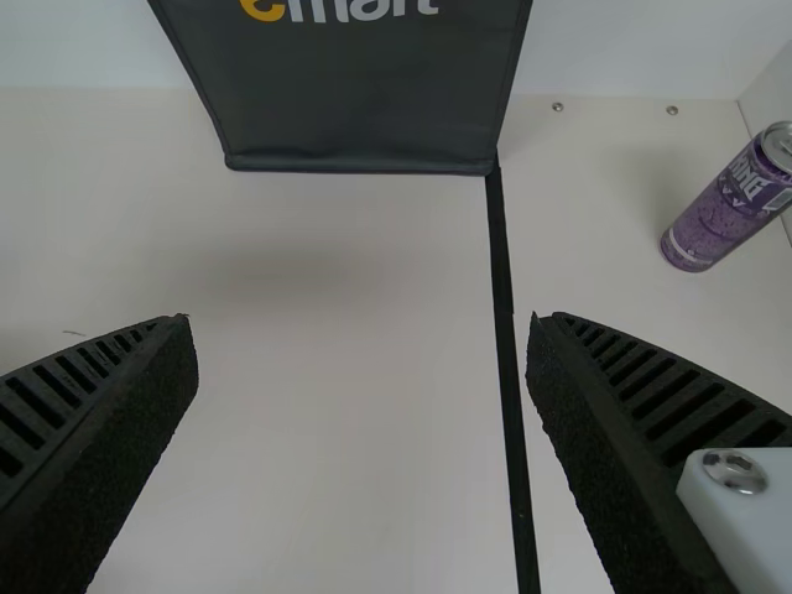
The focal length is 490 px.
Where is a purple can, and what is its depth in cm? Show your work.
Location: (749, 194)
Endpoints: (716, 178), (764, 225)
Span in the image = sqrt((764 - 716)**2 + (225 - 178)**2) = 67 px
Actual span ~ 5.6 cm
Depth = focal length * actual span / span in the image = 490 * 5.6 / 67 = 41.0 cm
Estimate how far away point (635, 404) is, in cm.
8.1
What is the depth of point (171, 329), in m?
0.104
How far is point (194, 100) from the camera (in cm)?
57.9
